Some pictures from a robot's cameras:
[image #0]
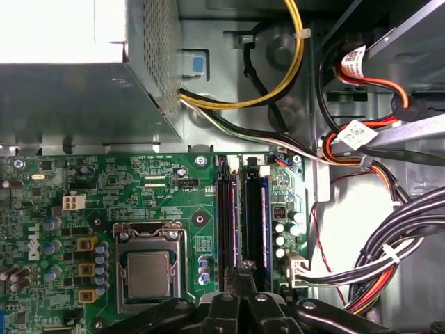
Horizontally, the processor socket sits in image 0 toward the left.
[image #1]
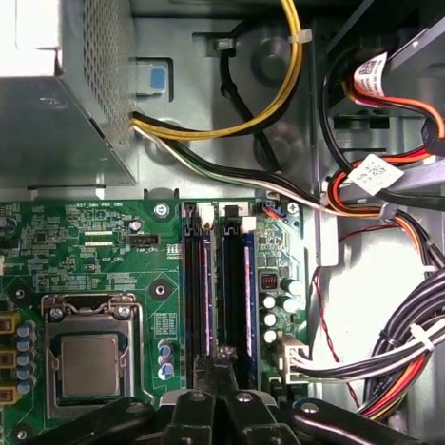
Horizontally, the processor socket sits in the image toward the left.
